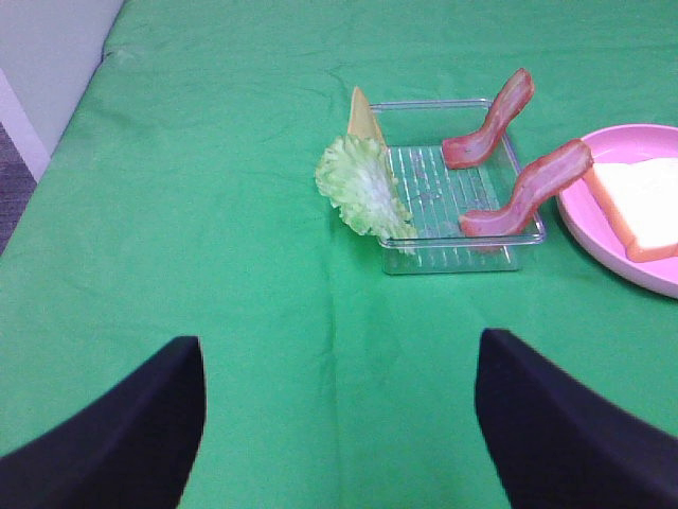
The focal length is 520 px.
- From this vantage point, how far off is the spot at pixel (456, 296) (m)? Round it. Reply in plain English.
- Approximately 0.44m.
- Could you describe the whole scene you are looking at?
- You are looking at a green surface with a silver wire basket towards the back, holding pieces that look like sandwich ingredients, such as lettuce and bacon. To the right is a pink plate with a slice of bread, partly cut off by the edge of the view. Two dark shapes, probably your gripper's fingers, reach in from the bottom corners, and most of the surface in the foreground is empty.
- Is the lettuce @ (363, 188) less than 0.2m from the camera? Return a boolean.
- false
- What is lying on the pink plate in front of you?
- A slice of white bread.
- Give me the depth of the plate @ (594, 229). (in m) Round it. Reply in plain English.
- I'd estimate 0.48m.
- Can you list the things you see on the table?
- Wire basket, lettuce, two bacon strips, tan wedge-like piece, pink plate, bread slice.
- How far off is the spot at pixel (601, 322) from whoever took this picture (m)? Round it. Reply in plain English.
- It's 0.42m away.
